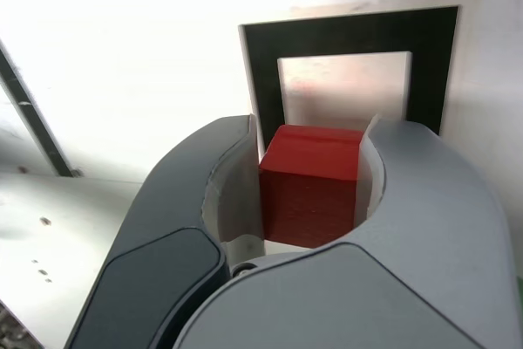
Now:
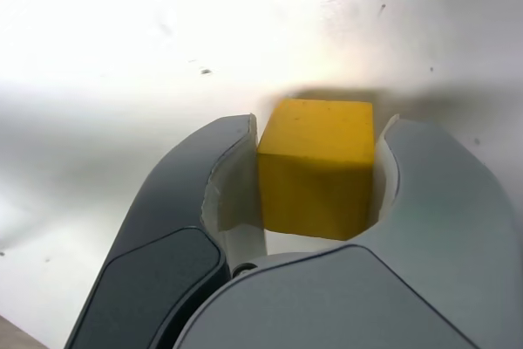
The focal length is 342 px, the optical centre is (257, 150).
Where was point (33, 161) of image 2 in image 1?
hidden
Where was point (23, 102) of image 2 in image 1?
hidden
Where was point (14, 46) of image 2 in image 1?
hidden
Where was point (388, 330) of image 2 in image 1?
on the gripper
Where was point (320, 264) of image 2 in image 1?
on the gripper
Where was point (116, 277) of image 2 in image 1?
on the gripper
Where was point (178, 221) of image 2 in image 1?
on the gripper
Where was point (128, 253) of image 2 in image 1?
on the gripper
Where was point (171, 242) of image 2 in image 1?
on the gripper
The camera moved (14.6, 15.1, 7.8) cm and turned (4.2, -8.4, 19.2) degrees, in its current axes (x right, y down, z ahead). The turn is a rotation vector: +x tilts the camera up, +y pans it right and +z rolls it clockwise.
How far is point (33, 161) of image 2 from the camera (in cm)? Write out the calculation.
Match in image 1: hidden, so can't triangulate
Estimated depth ~ 25.6 cm
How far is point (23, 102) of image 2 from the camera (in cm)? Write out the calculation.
Match in image 1: hidden, so can't triangulate
Estimated depth ~ 22.2 cm
